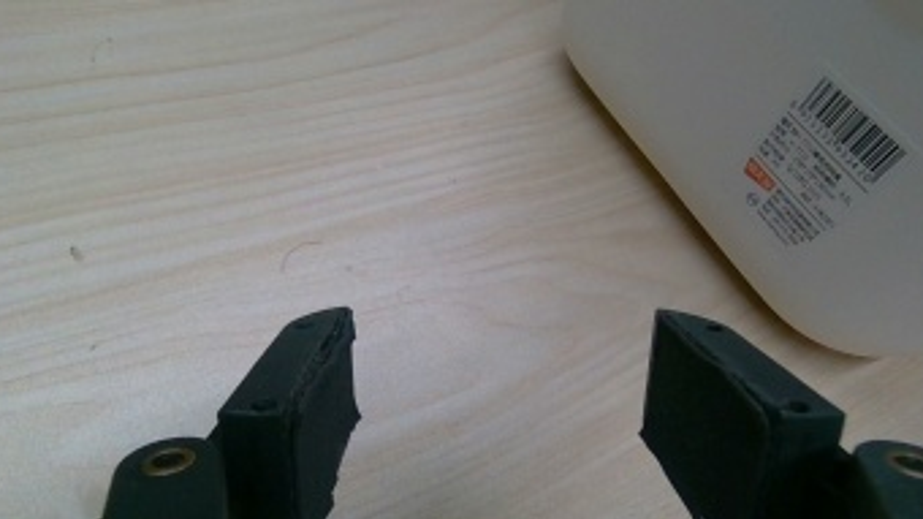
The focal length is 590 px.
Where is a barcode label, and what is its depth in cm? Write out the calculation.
Location: (853, 129)
Edges: (811, 92), (886, 167)
Size in pixels = √((886 - 811)² + (167 - 92)²) = 106 px
True size ≈ 2.3 cm
Distance = focal length · true size / size in pixels = 590 · 2.3 / 106 = 12.8 cm
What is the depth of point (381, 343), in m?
0.152
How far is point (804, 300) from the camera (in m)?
0.154
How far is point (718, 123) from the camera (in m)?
0.157
